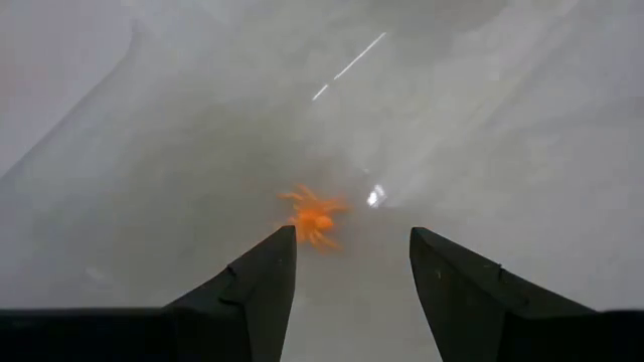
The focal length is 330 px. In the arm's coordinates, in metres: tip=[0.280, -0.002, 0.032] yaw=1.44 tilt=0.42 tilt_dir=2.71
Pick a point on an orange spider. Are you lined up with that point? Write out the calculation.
Orange spider: at (314, 216)
Where the gripper would land: (336, 230)
Error right in the picture ≈ -0.010 m
Error up in the picture ≈ 0.007 m
Picture right, in the arm's axes = (cos(yaw), sin(yaw)) = (cos(1.44), sin(1.44)) = (0.130, 0.991)
Picture up, in the arm's axes = (-sin(yaw), cos(yaw)) = (-0.991, 0.130)
Move = error right · picture right + error up · picture up = -0.010 · (0.130, 0.991) + 0.007 · (-0.991, 0.130) = (-0.008, -0.009) m
Target = tip + move = (0.280, -0.002) + (-0.008, -0.009) = (0.272, -0.011) m
Distance to move = √((-0.008)² + (-0.009)²) = 0.012 m
Lined up (within 0.02 m)? 0.012 < 0.02, so yes
